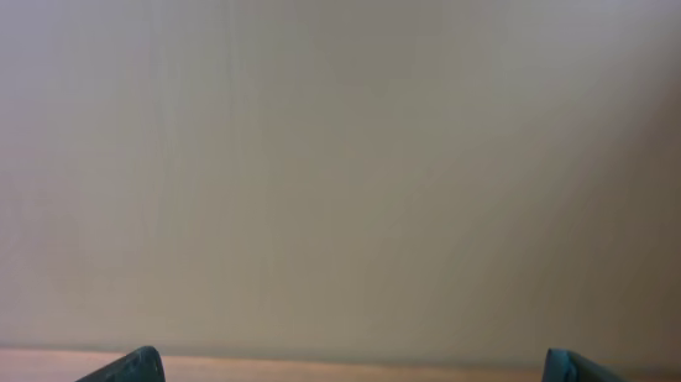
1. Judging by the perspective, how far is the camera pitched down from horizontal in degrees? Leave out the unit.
18
